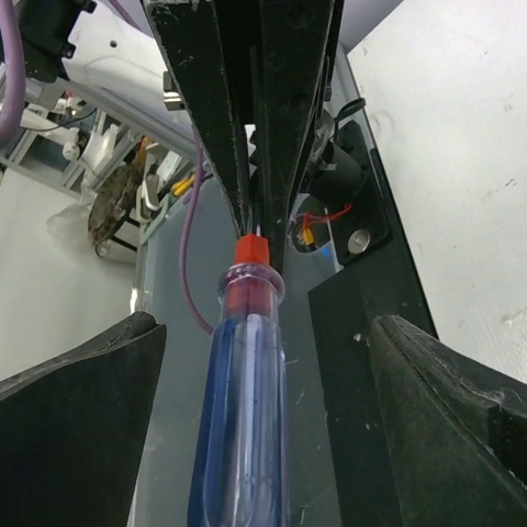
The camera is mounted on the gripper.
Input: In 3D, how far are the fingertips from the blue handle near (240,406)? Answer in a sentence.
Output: From the end effector fingertips to the blue handle near (240,406) it is 46 mm.
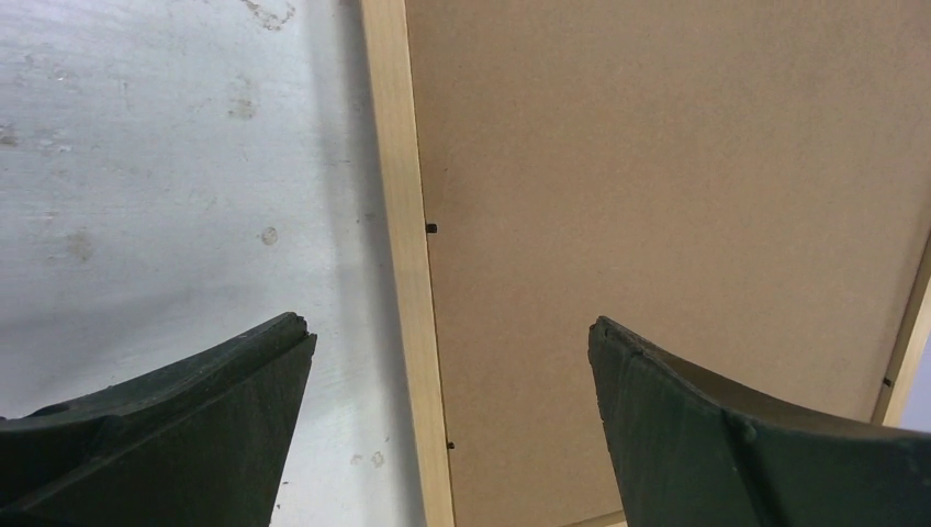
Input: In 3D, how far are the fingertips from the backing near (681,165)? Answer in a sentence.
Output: From the end effector fingertips to the backing near (681,165) it is 162 mm.
